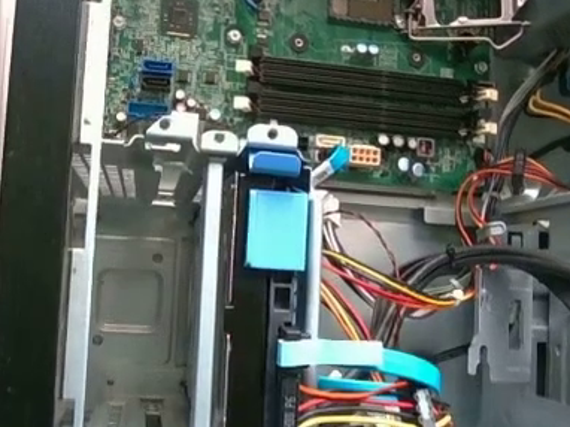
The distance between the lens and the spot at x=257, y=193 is twenty centimetres.
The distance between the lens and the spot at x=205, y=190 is twenty centimetres.
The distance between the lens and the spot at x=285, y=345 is nineteen centimetres.
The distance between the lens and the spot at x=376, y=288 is twenty-nine centimetres.
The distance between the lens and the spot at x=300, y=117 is thirty-five centimetres.
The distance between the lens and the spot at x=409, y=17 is thirty-seven centimetres.
